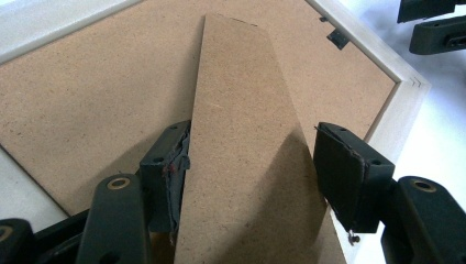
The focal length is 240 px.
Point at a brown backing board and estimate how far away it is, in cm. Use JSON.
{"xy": [253, 212], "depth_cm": 7.3}
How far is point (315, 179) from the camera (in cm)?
8.5
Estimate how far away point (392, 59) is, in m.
0.182
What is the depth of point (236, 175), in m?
0.079
